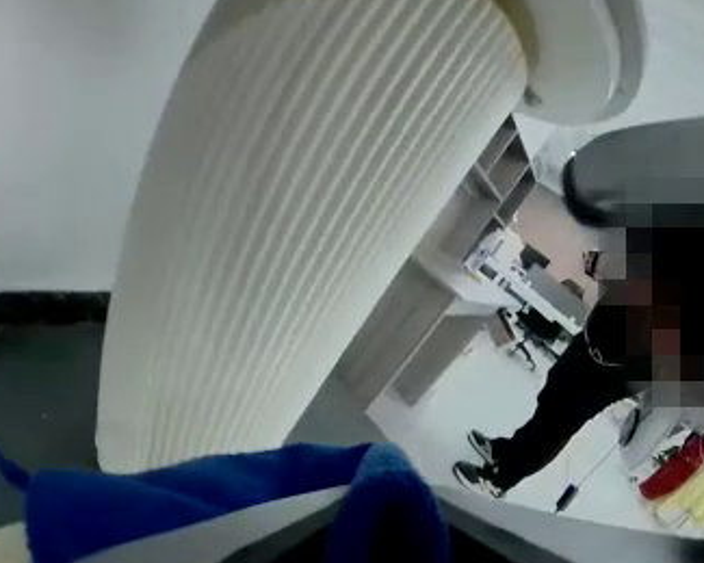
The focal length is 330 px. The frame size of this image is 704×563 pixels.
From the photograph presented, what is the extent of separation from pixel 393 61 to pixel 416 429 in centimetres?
149.9

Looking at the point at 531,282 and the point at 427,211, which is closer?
the point at 427,211

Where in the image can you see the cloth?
(213, 492)

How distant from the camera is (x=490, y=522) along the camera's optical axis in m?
0.068

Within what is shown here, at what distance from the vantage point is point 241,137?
213mm

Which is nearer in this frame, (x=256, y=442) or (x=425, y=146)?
(x=425, y=146)

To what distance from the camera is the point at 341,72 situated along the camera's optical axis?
192 mm

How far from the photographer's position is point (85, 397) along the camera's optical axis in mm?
512

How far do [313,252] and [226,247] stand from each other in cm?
6.6

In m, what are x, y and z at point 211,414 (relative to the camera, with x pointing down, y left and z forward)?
(0.135, 0.149, 0.313)

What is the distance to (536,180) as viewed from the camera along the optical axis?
1456mm

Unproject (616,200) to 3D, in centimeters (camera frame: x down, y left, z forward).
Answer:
(-2.7, -8.0, 8.2)

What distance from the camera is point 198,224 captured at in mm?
239

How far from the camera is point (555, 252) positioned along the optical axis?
3.856m

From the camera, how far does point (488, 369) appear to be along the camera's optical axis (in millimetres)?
2544

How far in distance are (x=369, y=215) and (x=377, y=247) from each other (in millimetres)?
35

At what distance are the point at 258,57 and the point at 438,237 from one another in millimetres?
1319
